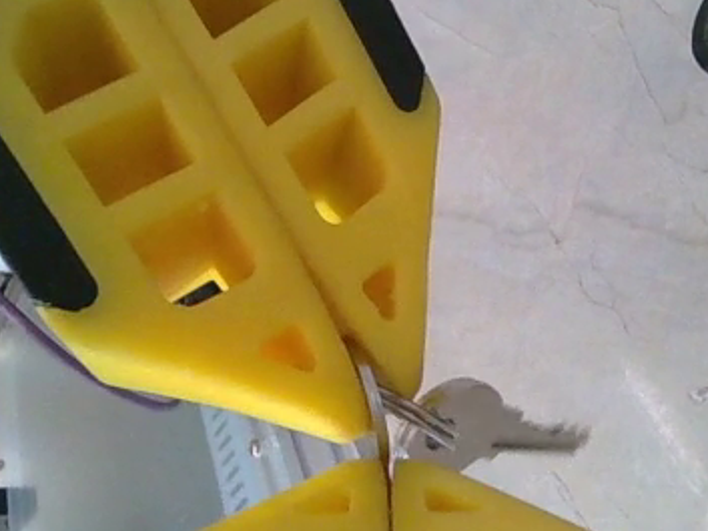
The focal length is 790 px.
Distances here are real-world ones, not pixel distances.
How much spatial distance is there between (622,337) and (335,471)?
243mm

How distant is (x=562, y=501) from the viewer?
318 millimetres

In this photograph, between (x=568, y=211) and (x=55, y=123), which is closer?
(x=55, y=123)

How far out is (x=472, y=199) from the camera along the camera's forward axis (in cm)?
38.2

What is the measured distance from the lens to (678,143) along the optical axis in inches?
11.76

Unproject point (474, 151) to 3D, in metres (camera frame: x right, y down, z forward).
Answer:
(0.060, -0.057, 0.385)

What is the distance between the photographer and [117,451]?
0.655 meters

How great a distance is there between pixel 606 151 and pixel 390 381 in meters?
0.261

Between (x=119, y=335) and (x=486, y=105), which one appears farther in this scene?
(x=486, y=105)

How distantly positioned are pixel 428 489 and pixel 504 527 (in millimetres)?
11

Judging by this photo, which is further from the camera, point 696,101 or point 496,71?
point 496,71

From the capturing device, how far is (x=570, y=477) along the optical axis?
31.7 centimetres

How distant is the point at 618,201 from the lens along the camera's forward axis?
1.040 ft

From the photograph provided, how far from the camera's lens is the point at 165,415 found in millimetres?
598

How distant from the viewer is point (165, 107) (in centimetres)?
8.0

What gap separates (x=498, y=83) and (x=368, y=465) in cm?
31.7

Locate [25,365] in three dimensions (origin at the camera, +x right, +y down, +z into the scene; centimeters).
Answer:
(-35.8, 10.8, 87.8)
